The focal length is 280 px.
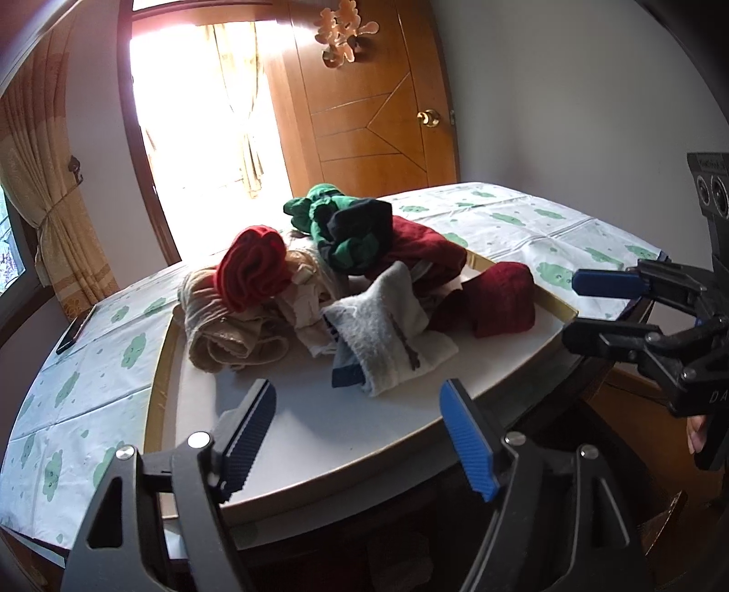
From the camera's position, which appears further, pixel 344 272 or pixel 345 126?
pixel 345 126

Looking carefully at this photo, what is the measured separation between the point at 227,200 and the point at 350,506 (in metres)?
3.140

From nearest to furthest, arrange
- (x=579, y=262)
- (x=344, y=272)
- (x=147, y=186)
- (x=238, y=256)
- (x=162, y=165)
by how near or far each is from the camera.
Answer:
(x=238, y=256)
(x=344, y=272)
(x=579, y=262)
(x=147, y=186)
(x=162, y=165)

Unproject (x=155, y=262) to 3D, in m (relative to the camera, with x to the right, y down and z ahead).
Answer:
(-0.919, -0.234, 0.987)

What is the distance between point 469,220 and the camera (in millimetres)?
471

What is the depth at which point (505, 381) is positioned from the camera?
0.155m

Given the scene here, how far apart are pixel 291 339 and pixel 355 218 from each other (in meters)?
0.122

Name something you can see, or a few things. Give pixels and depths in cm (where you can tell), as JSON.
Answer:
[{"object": "wooden door", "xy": [378, 100], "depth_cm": 91.3}, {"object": "shallow white drawer", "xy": [319, 424], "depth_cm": 17.6}, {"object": "dark phone", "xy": [75, 330]}]

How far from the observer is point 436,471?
0.453 feet

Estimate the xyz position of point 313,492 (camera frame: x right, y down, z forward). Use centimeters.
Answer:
(-2.6, 9.6, 12.9)

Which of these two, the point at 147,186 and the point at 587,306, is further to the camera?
the point at 147,186

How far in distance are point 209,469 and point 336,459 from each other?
0.323 feet

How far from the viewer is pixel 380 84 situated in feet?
2.825

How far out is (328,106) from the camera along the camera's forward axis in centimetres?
105.5

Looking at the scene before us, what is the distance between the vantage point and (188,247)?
2.412 metres

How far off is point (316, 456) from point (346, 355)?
0.234ft

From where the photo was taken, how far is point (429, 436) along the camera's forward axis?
0.141 metres

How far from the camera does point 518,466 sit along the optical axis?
6.5 cm
